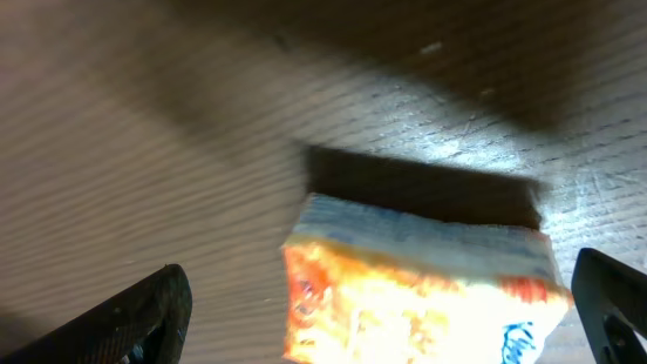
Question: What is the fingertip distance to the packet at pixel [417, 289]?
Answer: Approximately 1.2 cm

